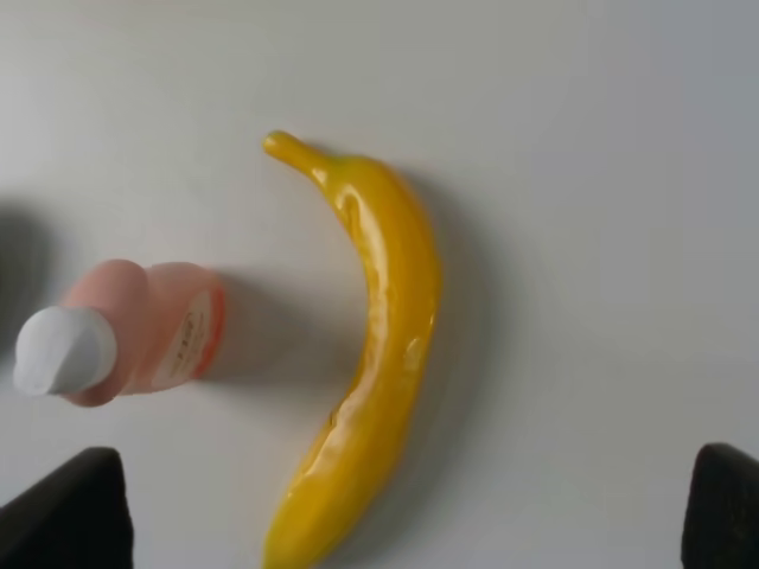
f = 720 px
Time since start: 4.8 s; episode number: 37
What's the remaining forward stroke to the bottle at pixel (132, 331)? A rough figure will do.
Answer:
~13 cm
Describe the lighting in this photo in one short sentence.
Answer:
The lighting is soft and somewhat dim, with blurry shadows on the surface.
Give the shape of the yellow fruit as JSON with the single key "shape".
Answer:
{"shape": "curved"}
Relative to the hand, does the bottle at pixel (132, 331) fall on the left or right?
Answer:
Left
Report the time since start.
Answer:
4.8 s
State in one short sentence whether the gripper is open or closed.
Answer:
The gripper is open, with its dark fingers far apart.
how far forward must the claw go to be level with the banana at pixel (387, 319)
A rough figure will do.
Answer:
~18 cm
